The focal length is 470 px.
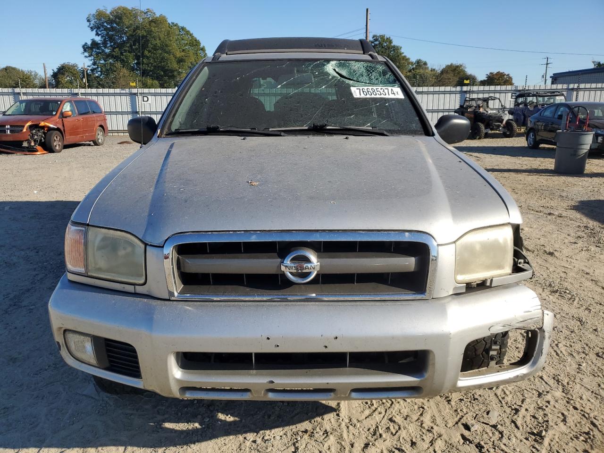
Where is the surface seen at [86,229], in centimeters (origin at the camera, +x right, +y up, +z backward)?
(-91, -1, -198)

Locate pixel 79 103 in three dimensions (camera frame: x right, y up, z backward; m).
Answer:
(-7.09, 3.94, -14.92)

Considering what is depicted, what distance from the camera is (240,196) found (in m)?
1.95

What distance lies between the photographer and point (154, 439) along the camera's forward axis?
2162 mm

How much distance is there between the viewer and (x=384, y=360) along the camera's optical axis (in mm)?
1826

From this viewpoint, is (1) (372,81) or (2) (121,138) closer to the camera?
(1) (372,81)

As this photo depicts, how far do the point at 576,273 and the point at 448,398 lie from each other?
248 cm

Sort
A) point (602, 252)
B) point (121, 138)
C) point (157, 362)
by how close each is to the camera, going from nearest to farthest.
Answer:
1. point (157, 362)
2. point (602, 252)
3. point (121, 138)

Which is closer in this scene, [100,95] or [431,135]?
[431,135]

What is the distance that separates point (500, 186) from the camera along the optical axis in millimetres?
2227

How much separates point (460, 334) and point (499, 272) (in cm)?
39

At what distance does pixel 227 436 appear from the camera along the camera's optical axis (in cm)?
218

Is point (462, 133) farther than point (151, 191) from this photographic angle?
Yes

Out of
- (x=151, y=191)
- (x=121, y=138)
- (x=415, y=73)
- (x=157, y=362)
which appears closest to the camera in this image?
(x=157, y=362)

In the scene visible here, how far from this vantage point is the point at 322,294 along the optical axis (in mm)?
1817

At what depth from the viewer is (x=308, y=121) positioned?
298 centimetres

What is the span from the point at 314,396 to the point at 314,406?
67 cm

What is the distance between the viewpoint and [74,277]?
2.01m

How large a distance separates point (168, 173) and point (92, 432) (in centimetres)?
127

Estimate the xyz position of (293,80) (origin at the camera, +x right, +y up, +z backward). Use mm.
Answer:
(-56, 995, -3195)

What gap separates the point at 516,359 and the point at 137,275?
7.29 feet

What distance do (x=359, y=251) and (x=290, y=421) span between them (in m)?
1.00

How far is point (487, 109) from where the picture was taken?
20.0m
